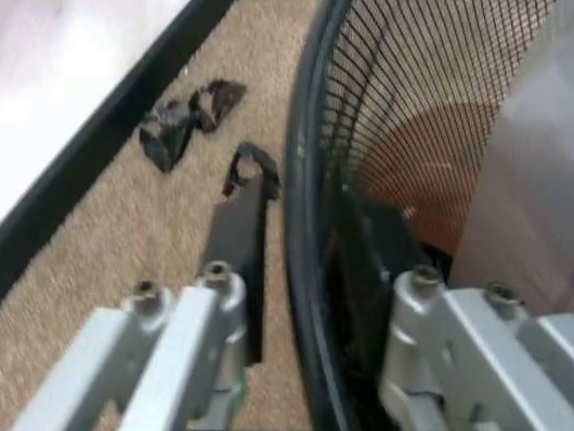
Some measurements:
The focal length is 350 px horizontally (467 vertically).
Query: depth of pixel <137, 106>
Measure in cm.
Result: about 37.6 cm
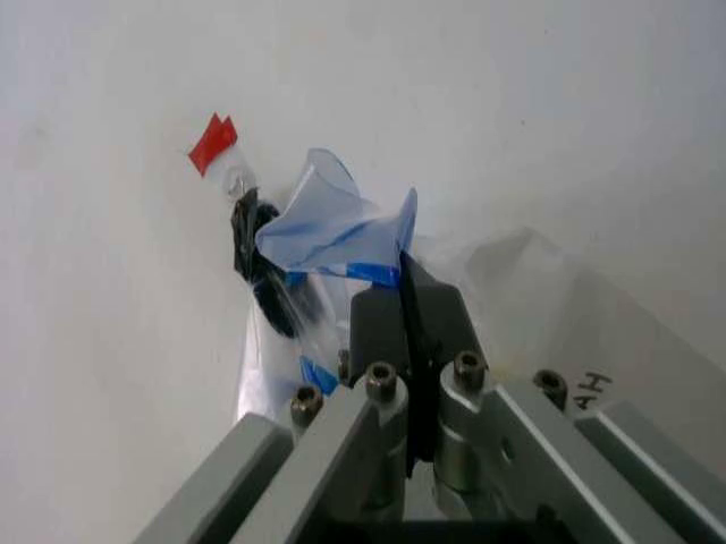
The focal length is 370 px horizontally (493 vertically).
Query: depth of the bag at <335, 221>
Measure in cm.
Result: about 16.0 cm
